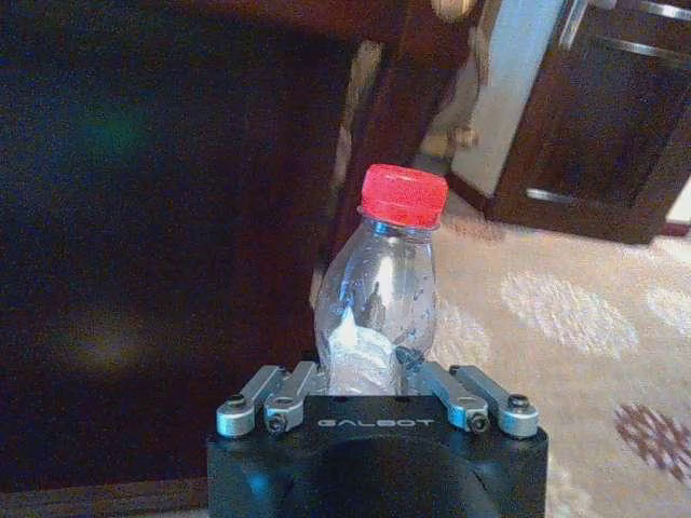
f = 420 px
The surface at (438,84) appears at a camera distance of 41.1 centimetres.
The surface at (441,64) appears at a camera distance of 38.5 centimetres.
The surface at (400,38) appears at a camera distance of 36.0 centimetres.
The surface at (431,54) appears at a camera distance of 37.2 centimetres.
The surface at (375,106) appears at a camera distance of 42.4 centimetres.
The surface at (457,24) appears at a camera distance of 35.8 centimetres.
